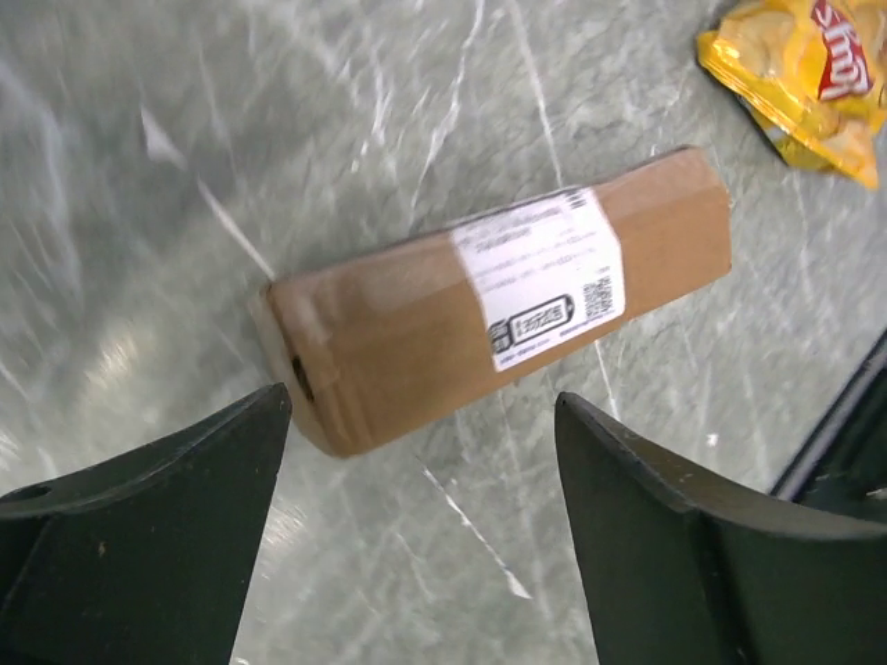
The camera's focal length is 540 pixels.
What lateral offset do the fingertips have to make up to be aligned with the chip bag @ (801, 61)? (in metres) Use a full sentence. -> Seen from the wrist camera, the chip bag @ (801, 61) is offset from the fingertips by 0.255 m right.
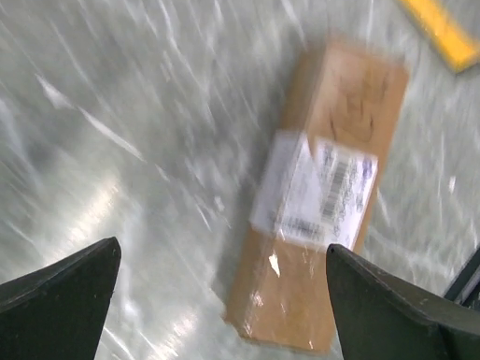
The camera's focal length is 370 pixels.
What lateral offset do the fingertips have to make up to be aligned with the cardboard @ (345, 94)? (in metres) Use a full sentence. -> Seen from the wrist camera, the cardboard @ (345, 94) is offset from the fingertips by 0.084 m right.
